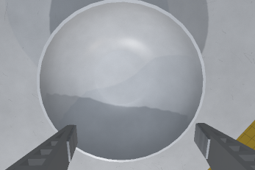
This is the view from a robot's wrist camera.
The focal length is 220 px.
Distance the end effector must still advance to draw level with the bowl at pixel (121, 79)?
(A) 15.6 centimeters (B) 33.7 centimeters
(A)
